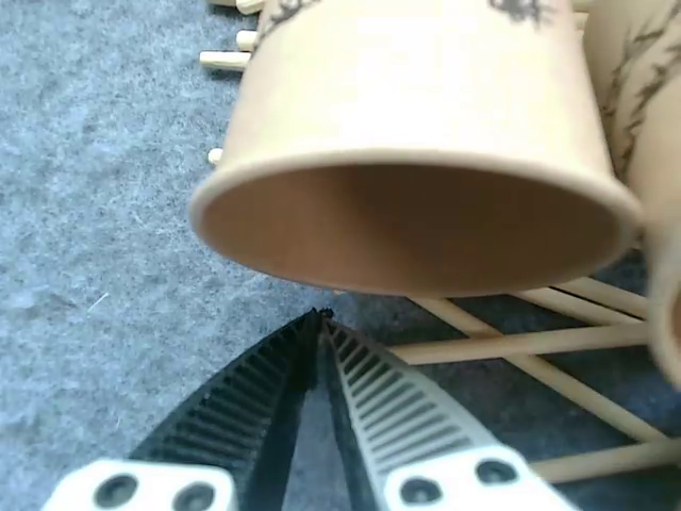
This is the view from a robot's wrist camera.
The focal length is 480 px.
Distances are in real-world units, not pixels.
Compute the norm of the vector from the spot at pixel <455, 385> to the spot at pixel <27, 290>. No need to be exact.
around 12 cm
Compute the norm of the vector from the spot at pixel <47, 23> to the spot at pixel <366, 468>. No need to be exact.
around 16 cm
Compute the norm of the vector from the spot at pixel <383, 327> to the spot at pixel <153, 75>. No need to be exact.
around 10 cm
